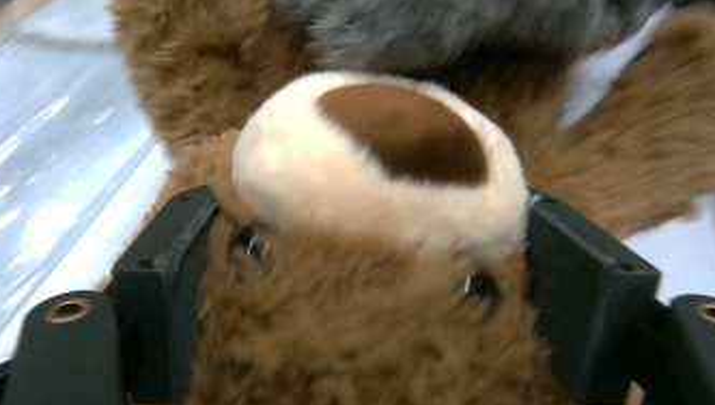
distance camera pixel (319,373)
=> 78 mm
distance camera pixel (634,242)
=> 219 mm
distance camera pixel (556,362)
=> 83 mm
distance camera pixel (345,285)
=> 83 mm
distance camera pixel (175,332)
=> 70 mm
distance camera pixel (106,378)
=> 51 mm
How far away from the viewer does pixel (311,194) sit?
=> 87 mm
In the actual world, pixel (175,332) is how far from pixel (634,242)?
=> 212 mm
